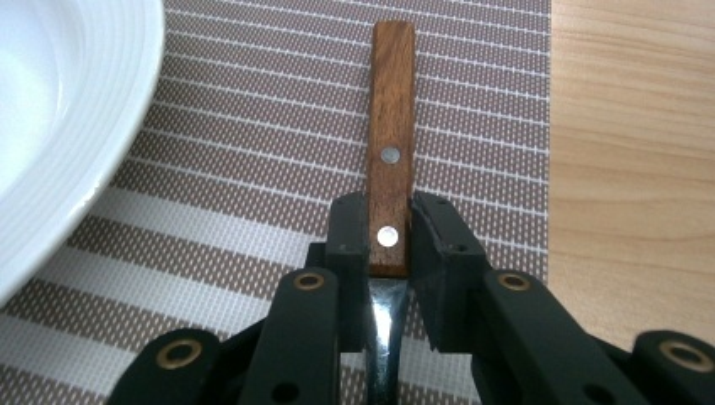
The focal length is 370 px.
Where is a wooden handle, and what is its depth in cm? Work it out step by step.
Position in the image: (390, 144)
Edge pixels: (368, 149), (412, 150)
Span in the image = sqrt((412 - 368)^2 + (150 - 149)^2) = 44 px
True span: about 1.2 cm
Distance from the camera = focal length * true span / span in the image = 370 * 1.2 / 44 = 10.1 cm
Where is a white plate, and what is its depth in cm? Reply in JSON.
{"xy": [80, 46], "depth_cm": 11.9}
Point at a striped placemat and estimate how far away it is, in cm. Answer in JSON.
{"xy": [204, 221], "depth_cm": 11.7}
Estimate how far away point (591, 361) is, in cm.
5.1
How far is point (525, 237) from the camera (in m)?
0.114
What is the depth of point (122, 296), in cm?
10.6
